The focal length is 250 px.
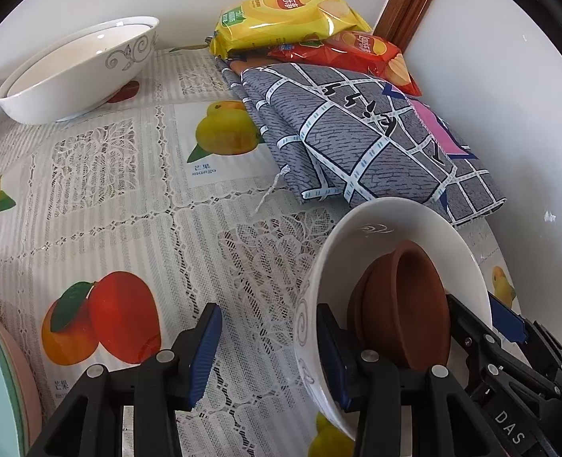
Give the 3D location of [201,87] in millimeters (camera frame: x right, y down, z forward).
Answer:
(-80, -148, 215)

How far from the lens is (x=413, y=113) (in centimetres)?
21.6

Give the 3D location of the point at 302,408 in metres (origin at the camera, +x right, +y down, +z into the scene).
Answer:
(0.013, 0.097, 0.107)

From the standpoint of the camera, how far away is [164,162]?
159 millimetres

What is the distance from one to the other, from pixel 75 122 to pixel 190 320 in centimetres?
21.4

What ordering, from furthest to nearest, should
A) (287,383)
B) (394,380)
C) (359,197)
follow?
(359,197) > (287,383) > (394,380)

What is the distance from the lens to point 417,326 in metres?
0.100

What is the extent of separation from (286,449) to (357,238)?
121 millimetres

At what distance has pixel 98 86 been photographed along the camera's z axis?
13.9 cm

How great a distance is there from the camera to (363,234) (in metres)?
0.116

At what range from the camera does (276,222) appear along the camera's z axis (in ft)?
0.511

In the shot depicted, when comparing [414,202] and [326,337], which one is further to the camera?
[414,202]

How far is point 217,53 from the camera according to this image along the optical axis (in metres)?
0.220

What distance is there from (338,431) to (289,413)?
1.37 inches

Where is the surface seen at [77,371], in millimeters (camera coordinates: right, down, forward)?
(-112, 77, 81)

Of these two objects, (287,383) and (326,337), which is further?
(287,383)

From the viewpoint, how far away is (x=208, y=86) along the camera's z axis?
0.716 ft

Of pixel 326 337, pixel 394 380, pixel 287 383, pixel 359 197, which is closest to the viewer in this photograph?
pixel 394 380

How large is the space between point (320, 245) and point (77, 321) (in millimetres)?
158

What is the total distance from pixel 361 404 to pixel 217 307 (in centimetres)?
7.6

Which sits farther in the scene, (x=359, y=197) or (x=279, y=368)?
(x=359, y=197)

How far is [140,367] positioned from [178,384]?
0.014 meters

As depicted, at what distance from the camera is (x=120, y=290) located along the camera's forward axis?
112mm
